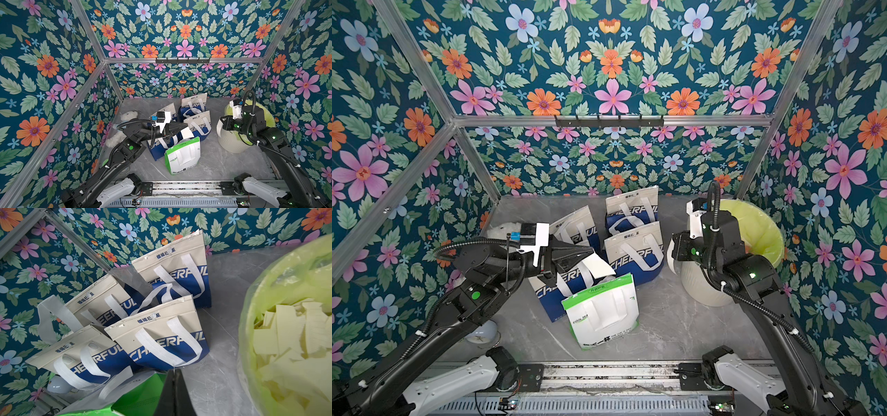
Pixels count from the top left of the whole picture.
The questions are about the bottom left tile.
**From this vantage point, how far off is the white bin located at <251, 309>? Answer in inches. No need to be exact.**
5

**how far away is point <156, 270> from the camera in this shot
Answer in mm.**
328

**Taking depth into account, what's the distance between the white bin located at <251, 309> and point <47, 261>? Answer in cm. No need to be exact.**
86

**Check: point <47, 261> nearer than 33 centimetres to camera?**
No.

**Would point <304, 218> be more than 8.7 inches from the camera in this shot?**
Yes.

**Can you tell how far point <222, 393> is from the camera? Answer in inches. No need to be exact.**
13

